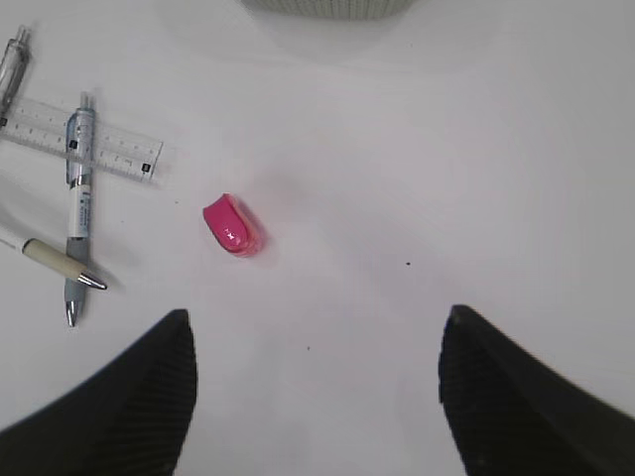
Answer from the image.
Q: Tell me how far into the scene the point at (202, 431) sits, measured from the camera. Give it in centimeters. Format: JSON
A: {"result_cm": 30.4}
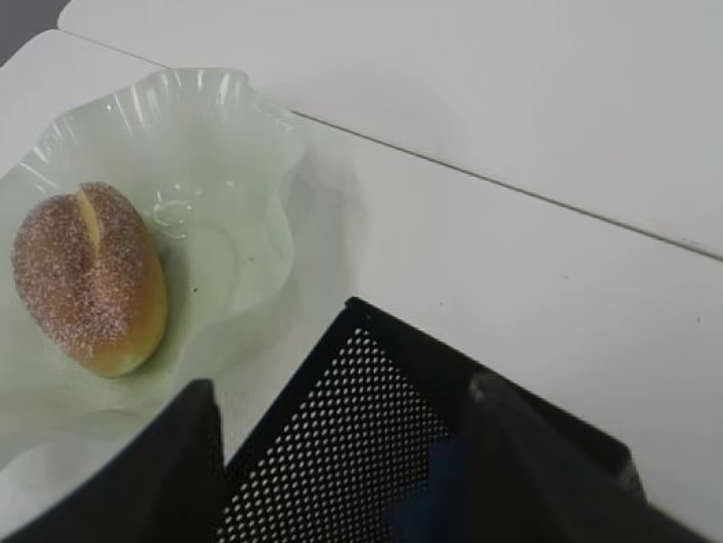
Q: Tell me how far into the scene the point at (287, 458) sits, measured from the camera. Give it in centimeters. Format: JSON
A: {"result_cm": 16.6}
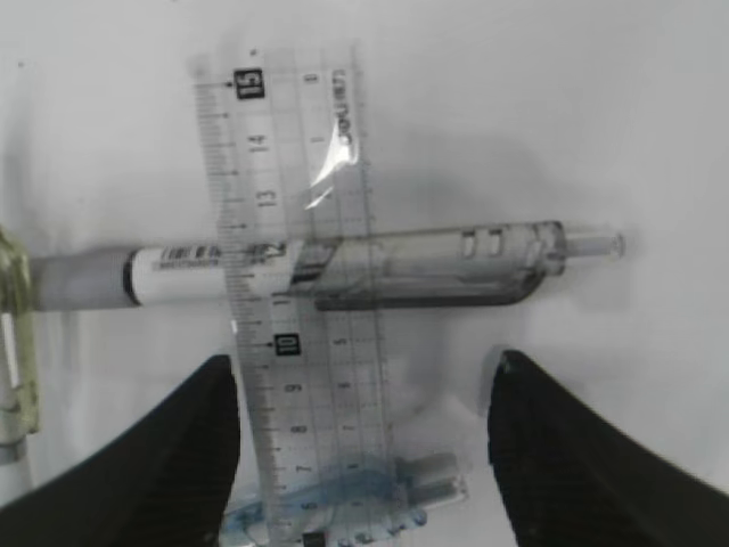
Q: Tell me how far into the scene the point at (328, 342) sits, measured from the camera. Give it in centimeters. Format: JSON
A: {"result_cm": 11.8}
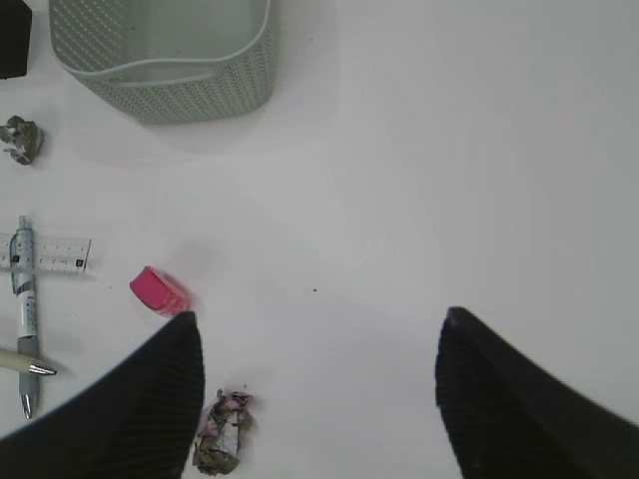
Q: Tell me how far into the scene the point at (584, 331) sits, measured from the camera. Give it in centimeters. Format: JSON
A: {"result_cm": 33.5}
